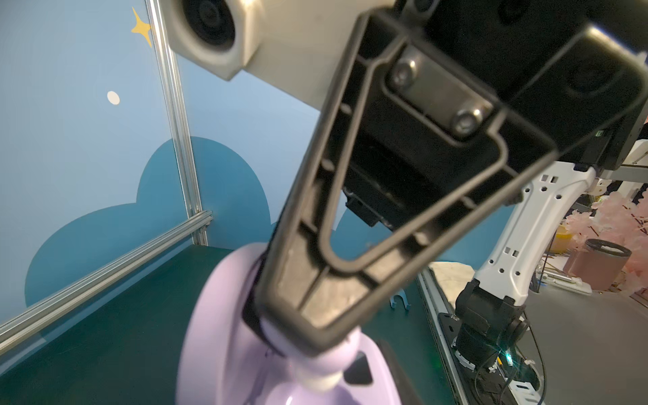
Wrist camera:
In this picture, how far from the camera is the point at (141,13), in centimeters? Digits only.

53.2

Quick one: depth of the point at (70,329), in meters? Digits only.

0.446

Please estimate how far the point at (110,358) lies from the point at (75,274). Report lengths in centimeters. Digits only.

18.1

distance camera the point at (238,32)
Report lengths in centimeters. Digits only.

8.0

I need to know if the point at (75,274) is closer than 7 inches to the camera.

no

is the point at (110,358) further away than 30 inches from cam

no

